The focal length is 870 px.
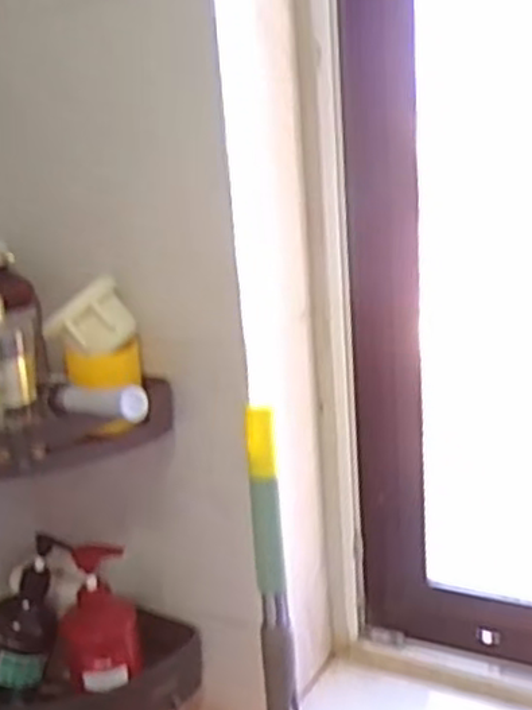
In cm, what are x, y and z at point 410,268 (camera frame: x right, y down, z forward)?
(14.8, -8.7, 93.8)

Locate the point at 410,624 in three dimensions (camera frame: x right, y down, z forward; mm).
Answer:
(171, 323, 1027)

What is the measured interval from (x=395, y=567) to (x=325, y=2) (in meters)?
0.61

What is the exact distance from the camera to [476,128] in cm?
91.1

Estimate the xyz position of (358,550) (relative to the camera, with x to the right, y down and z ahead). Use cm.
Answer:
(10.7, 22.9, 100.2)

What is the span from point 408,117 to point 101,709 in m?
0.66

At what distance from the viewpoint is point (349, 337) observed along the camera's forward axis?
93.1cm

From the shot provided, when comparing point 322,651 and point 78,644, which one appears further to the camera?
point 322,651

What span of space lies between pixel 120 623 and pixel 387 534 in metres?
0.34

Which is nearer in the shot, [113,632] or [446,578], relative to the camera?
[113,632]

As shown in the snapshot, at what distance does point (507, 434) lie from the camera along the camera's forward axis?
38.93 inches

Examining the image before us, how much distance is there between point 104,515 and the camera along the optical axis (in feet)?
3.24

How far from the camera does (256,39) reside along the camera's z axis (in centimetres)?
79.7

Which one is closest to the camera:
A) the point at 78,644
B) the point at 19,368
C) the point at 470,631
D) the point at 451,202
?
the point at 19,368

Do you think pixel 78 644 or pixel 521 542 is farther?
pixel 521 542

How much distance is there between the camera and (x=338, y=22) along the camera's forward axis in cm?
85.3

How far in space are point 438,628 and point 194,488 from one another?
1.171 feet

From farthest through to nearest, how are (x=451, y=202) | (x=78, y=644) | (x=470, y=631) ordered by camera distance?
(x=470, y=631), (x=451, y=202), (x=78, y=644)

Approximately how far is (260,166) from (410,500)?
42.5 centimetres

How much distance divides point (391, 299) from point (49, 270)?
14.09 inches

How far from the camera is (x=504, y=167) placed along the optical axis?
92.3cm

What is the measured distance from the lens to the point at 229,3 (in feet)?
2.48

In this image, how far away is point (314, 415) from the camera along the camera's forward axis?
0.94 m
